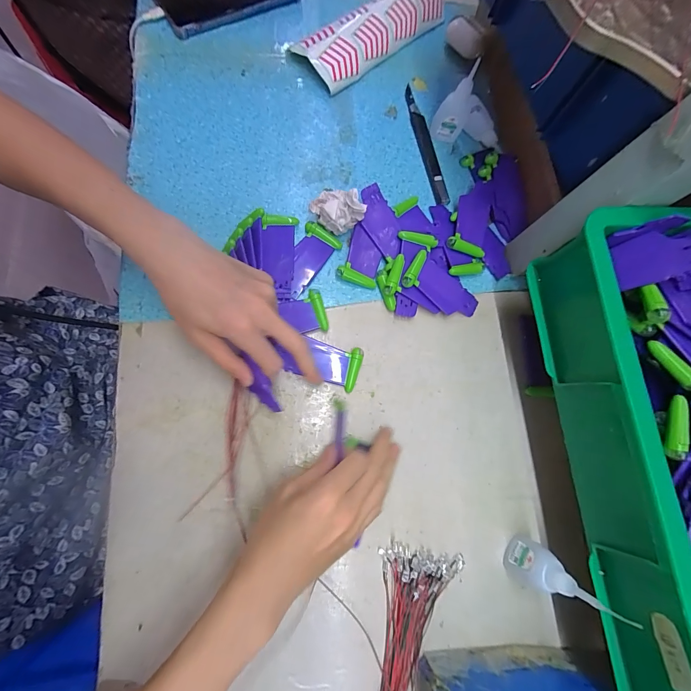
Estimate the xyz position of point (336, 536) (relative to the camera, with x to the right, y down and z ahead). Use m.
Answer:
(-0.007, 0.137, 0.238)

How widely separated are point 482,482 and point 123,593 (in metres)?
0.33

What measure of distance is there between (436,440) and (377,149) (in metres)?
0.33

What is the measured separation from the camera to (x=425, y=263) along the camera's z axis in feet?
1.13

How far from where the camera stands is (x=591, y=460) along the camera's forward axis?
25.9cm

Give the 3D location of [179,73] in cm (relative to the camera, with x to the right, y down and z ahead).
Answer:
(-18.7, -30.6, 37.4)

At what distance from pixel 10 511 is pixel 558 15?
23.51 inches

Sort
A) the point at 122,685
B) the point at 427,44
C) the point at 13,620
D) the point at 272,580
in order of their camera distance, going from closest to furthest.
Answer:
the point at 272,580 → the point at 122,685 → the point at 13,620 → the point at 427,44

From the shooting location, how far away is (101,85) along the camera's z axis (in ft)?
1.76

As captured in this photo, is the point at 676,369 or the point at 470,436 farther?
the point at 470,436

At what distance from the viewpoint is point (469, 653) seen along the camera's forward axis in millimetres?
289

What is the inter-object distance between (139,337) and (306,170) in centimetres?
24.9

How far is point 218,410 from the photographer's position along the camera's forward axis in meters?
0.31

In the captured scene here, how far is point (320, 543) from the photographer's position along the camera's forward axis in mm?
233

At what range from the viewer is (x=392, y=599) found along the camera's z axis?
0.955 ft

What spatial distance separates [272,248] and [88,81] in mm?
517

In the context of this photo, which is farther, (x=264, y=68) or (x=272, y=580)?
(x=264, y=68)

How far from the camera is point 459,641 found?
0.965 feet

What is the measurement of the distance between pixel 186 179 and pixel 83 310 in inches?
9.14

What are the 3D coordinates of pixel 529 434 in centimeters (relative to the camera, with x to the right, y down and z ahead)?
(18.9, 9.2, 34.1)

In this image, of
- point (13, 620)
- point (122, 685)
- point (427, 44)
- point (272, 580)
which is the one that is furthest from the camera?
point (427, 44)

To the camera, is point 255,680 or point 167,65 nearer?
point 255,680

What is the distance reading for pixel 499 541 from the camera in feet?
1.03
